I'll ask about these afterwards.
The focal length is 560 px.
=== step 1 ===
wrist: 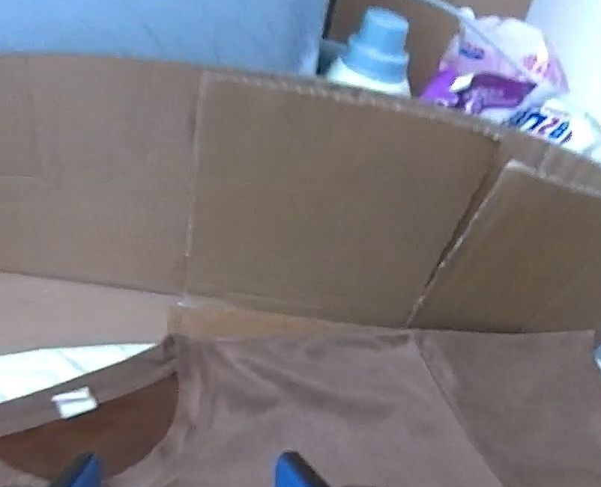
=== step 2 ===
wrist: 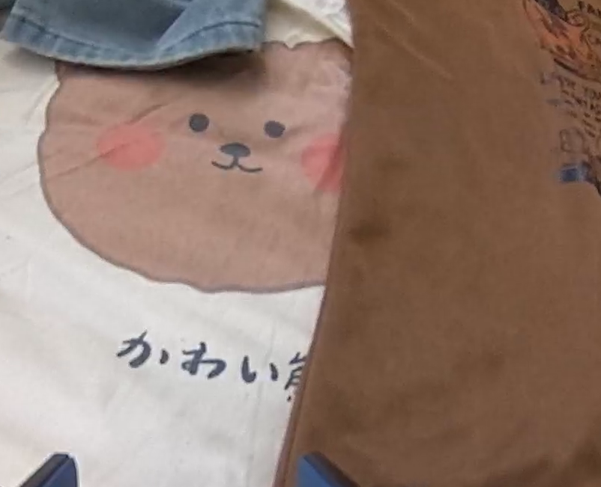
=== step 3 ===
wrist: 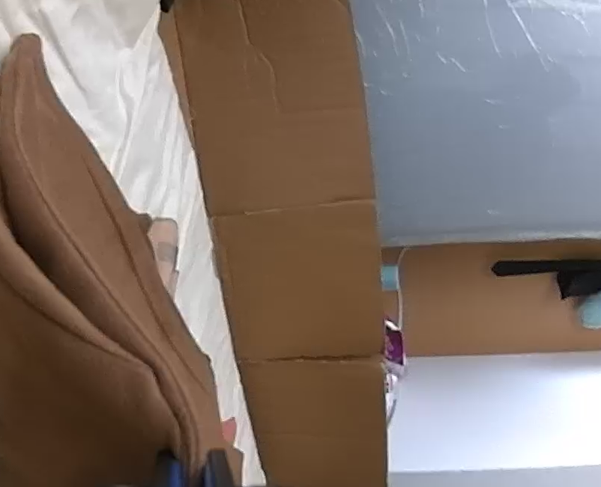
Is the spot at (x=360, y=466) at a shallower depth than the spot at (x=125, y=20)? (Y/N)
N
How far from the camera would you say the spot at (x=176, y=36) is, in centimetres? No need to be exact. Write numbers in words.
sixty-six centimetres
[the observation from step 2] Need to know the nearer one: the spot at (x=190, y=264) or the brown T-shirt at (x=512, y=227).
the spot at (x=190, y=264)
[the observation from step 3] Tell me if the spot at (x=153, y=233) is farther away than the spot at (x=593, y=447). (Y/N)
N
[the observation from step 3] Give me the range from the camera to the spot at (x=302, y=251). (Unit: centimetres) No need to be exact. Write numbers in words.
seventy-one centimetres
